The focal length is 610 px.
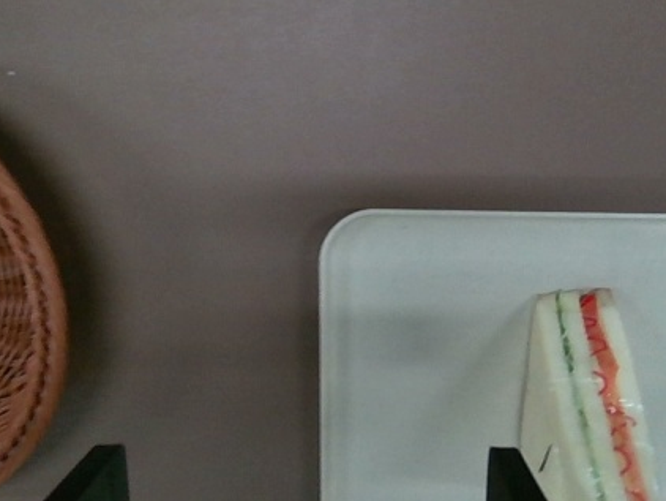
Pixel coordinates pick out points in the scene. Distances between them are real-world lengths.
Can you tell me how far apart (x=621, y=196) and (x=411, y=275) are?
0.14 metres

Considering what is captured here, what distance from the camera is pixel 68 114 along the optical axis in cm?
37.7

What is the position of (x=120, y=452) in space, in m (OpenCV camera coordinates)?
(-0.051, 0.048, 0.147)

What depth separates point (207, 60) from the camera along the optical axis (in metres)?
0.37

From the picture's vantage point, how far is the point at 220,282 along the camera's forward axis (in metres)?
0.40

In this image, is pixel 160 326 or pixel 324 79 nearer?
pixel 324 79

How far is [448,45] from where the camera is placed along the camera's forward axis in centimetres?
35.8

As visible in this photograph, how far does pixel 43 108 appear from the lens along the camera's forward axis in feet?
1.24

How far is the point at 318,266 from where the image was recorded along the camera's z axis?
0.39 meters

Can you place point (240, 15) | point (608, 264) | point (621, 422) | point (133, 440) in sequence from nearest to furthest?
point (621, 422)
point (240, 15)
point (608, 264)
point (133, 440)

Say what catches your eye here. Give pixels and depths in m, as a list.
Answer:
- tray (419,376): 0.407 m
- sandwich (591,408): 0.343 m

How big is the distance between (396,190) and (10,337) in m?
0.26

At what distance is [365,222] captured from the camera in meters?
0.38

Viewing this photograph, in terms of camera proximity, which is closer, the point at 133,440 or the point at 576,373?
the point at 576,373

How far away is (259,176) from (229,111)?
0.04m

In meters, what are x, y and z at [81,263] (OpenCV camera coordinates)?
(-0.161, 0.008, 0.399)

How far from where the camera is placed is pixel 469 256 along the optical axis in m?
0.39

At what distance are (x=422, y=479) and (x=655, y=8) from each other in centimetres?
33.5
